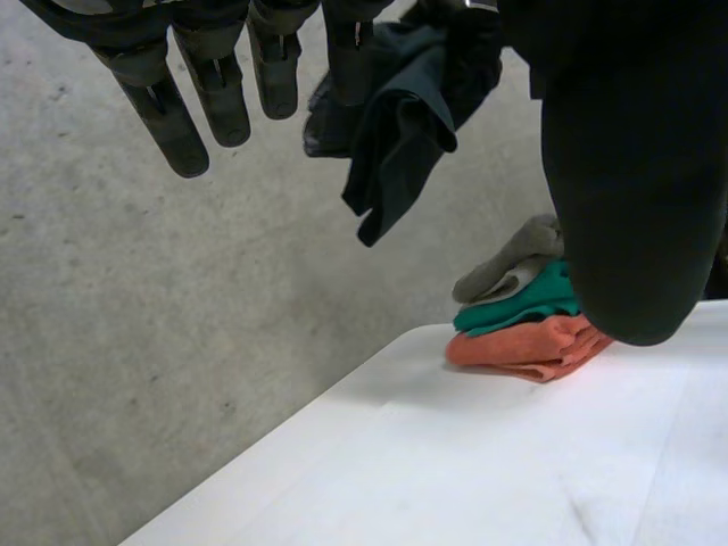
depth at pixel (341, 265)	87.8 cm
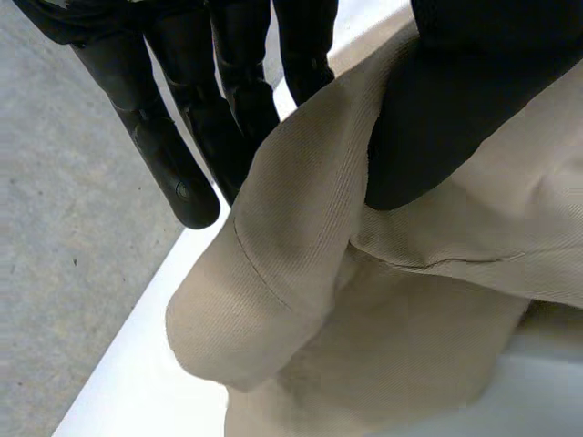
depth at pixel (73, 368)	47.0 cm
